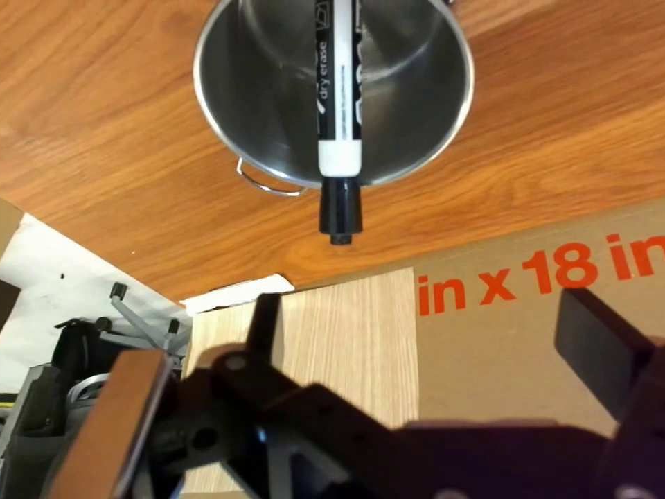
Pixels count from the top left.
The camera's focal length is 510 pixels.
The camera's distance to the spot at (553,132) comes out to 10 in.
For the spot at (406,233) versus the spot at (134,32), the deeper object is the spot at (406,233).
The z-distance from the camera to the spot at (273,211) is 13 in.
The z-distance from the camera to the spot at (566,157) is 11 in.
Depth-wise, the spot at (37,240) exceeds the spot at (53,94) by 54 in.
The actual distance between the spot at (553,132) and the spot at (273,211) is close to 7 in.
